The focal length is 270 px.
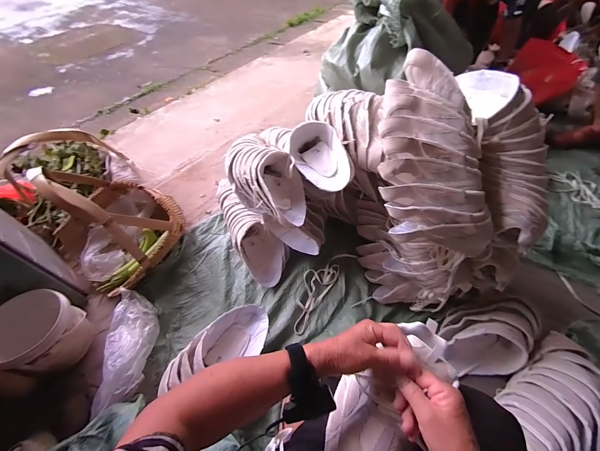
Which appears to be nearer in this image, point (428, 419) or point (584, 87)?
point (428, 419)

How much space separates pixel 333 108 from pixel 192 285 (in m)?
0.772

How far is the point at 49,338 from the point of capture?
68.8 centimetres

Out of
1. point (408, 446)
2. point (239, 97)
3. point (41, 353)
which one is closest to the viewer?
point (408, 446)

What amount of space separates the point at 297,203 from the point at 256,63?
7.064 ft

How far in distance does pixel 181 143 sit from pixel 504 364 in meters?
1.816

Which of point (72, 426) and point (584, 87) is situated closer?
point (72, 426)

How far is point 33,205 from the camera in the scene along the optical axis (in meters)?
1.045

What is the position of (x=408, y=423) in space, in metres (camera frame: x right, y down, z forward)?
(0.134, 0.244, 0.331)

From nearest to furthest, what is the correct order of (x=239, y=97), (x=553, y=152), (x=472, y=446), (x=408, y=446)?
(x=472, y=446)
(x=408, y=446)
(x=553, y=152)
(x=239, y=97)

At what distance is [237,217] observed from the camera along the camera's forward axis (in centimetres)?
100.2

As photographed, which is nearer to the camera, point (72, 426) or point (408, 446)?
point (408, 446)

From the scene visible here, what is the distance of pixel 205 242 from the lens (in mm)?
1079

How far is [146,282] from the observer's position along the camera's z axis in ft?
3.216

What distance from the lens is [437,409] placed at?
305mm

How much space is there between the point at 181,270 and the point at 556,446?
3.776ft

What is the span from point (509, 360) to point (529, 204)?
446 millimetres

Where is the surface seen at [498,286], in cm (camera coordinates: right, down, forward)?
(52.2, 15.9, 70.2)

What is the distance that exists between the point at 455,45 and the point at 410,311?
3.479ft

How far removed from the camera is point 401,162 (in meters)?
0.592

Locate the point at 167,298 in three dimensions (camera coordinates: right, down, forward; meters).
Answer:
(-0.452, 0.250, 0.914)

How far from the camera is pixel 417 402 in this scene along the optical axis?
0.321m

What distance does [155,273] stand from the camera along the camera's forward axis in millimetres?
995
